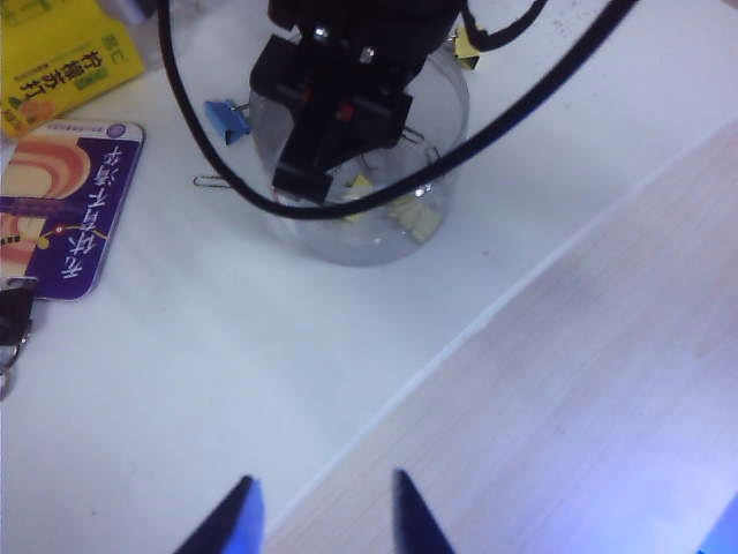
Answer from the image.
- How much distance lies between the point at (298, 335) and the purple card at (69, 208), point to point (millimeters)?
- approx. 142 mm
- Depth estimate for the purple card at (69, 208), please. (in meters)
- approx. 0.280 m
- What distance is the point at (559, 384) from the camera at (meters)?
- approx. 0.306 m
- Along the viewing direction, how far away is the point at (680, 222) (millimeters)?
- approx. 351 mm
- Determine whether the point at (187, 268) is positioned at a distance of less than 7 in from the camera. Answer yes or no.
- no
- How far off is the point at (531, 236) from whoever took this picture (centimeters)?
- approx. 27.9 cm
